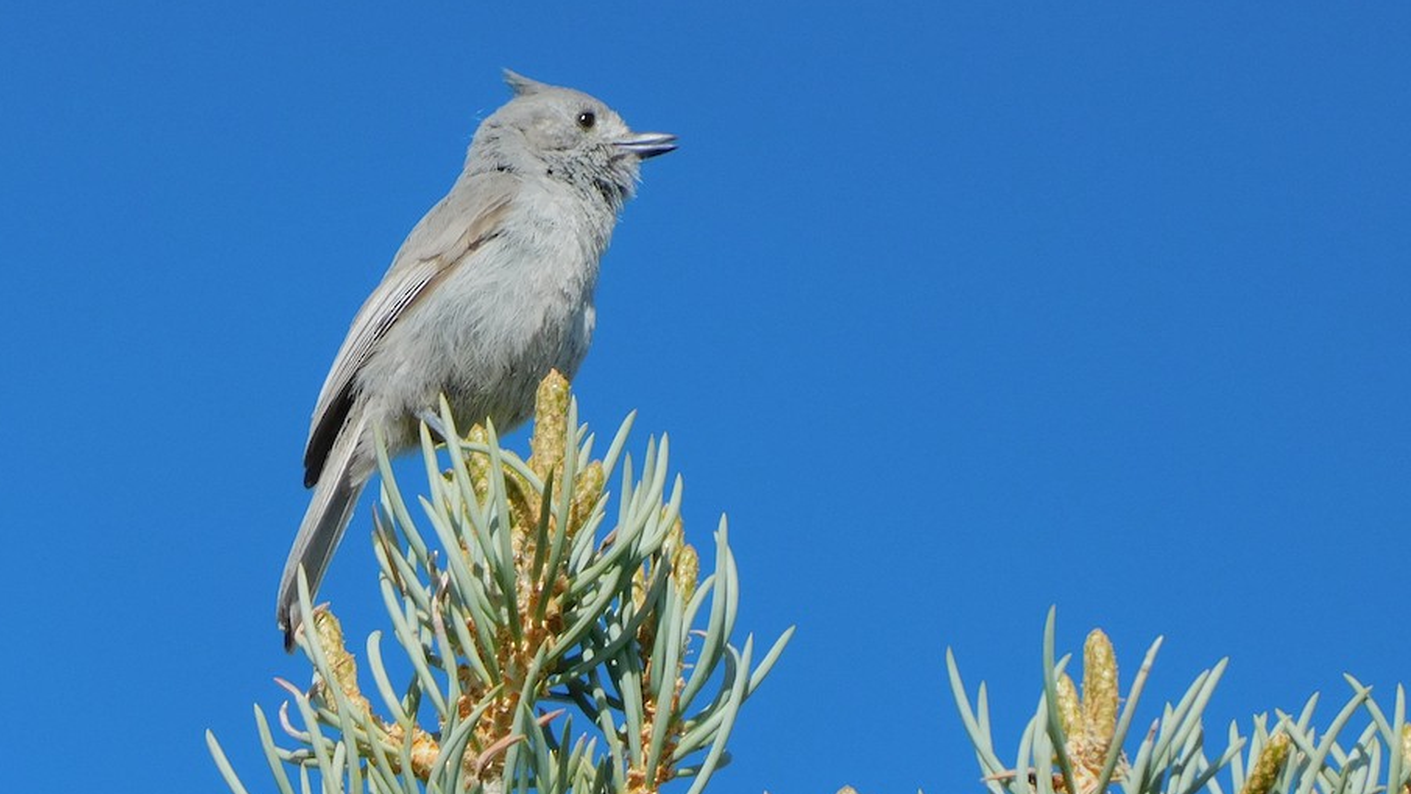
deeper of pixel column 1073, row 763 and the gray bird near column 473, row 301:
The gray bird near column 473, row 301.
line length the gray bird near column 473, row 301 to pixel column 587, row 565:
22 centimeters.
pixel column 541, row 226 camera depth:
55 centimeters.
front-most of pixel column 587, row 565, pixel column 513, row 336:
Pixel column 587, row 565.
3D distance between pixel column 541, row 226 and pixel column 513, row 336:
3 centimeters.
